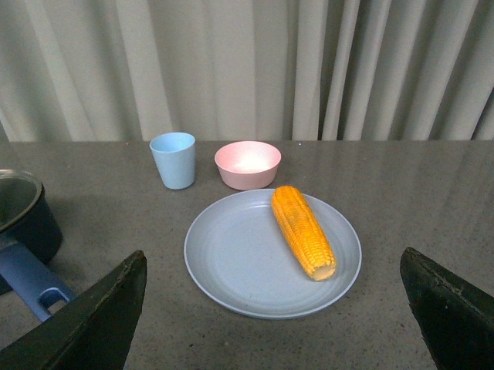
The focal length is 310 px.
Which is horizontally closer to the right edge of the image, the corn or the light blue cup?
the corn
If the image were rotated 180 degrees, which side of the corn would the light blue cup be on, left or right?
right
